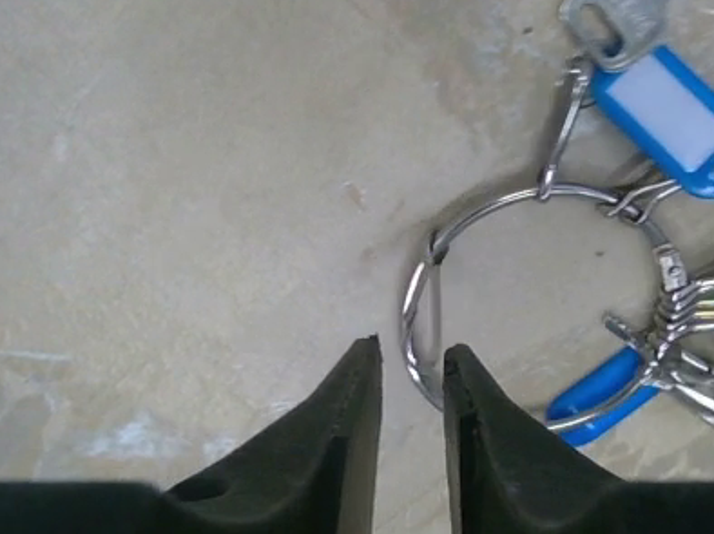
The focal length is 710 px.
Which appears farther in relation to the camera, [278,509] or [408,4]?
[408,4]

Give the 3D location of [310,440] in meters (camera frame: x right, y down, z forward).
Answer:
(-0.006, 0.023, 0.095)

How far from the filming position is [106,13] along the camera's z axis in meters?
0.17

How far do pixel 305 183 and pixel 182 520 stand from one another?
153 mm

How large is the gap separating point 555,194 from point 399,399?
79mm

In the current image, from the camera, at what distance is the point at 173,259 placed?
0.646 ft

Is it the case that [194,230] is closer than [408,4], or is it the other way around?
[408,4]

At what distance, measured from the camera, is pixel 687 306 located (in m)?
0.21

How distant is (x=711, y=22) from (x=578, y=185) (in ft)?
0.17

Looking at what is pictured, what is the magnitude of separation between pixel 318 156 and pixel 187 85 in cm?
3.6

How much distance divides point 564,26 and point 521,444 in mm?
123

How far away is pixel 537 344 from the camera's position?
0.21 metres

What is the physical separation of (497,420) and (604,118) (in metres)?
0.12

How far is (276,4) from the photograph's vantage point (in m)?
0.17

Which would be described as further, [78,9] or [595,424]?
[595,424]

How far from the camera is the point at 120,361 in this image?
21.0 centimetres

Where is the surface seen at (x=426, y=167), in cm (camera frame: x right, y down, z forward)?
(1.9, -2.6, 18.9)

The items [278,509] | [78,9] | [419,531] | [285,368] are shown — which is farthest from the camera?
[419,531]

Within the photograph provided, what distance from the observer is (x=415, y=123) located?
0.604ft

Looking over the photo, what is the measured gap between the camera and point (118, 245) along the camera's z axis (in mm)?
194

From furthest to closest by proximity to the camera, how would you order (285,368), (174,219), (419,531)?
1. (419,531)
2. (285,368)
3. (174,219)

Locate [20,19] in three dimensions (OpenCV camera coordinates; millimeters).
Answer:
(-76, -57, 170)

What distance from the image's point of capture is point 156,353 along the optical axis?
209 mm
